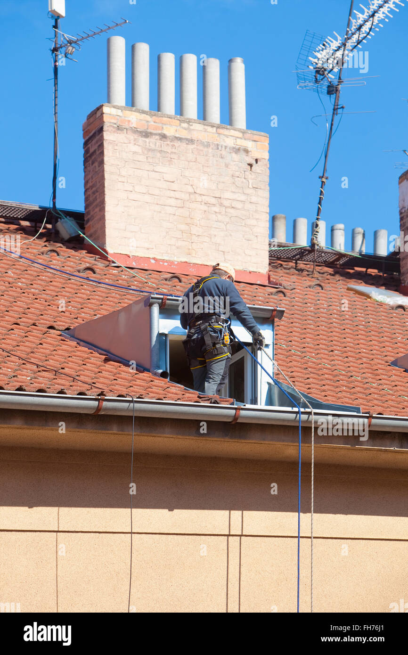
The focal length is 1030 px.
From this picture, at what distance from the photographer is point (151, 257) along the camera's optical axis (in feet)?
42.9

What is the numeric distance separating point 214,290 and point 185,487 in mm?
1828

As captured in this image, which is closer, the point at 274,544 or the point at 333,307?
the point at 274,544

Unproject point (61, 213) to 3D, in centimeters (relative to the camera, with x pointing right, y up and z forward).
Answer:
(-187, 149, 1352)

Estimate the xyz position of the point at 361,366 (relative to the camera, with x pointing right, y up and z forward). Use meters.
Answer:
(1.73, -0.43, 11.30)

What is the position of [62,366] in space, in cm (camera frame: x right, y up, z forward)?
(-125, -34, 915)

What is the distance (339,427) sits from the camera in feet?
29.9

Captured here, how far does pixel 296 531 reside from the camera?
930 cm

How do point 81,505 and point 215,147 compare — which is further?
point 215,147

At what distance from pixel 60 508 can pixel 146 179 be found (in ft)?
19.3

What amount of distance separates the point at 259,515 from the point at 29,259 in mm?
4557

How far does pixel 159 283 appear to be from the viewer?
12.3m

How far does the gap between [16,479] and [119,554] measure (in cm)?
108

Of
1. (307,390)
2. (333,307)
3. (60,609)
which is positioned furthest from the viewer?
(333,307)

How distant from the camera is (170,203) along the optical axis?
13406mm

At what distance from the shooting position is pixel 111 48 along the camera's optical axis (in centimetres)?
1396

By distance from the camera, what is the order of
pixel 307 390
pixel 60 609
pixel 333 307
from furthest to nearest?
pixel 333 307
pixel 307 390
pixel 60 609

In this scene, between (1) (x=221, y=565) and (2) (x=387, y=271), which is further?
(2) (x=387, y=271)

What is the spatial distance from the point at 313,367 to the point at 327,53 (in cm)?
716

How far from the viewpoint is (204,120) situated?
14234 millimetres

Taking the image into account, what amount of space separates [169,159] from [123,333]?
4.31m

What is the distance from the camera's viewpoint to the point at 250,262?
13766 millimetres

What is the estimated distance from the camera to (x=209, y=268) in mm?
13359
